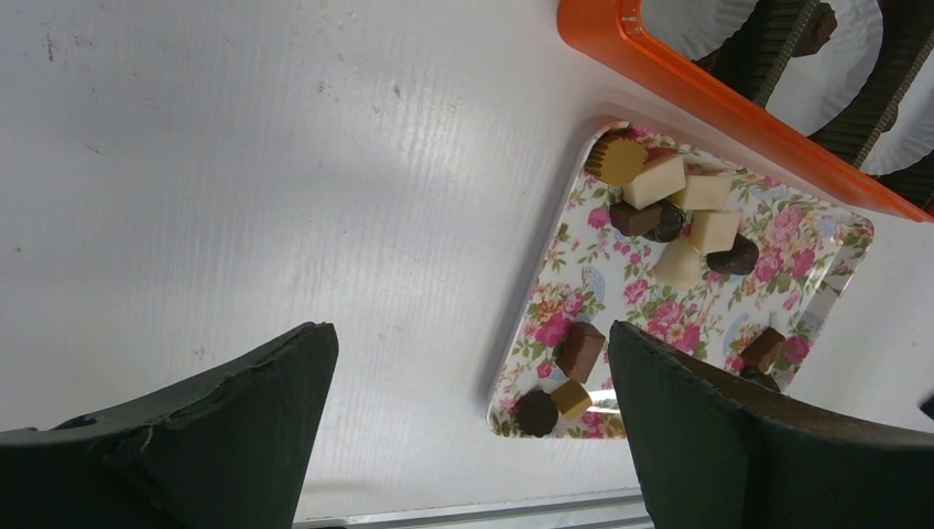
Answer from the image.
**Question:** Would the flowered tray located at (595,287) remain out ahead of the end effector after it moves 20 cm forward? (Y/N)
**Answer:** N

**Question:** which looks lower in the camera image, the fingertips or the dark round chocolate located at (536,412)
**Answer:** the dark round chocolate located at (536,412)

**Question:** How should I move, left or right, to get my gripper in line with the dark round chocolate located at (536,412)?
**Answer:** right

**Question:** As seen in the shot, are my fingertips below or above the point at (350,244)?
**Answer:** below

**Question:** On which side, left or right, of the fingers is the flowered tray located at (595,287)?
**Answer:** right

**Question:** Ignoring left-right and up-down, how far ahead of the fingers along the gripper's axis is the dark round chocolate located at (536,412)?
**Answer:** roughly 5.0 cm

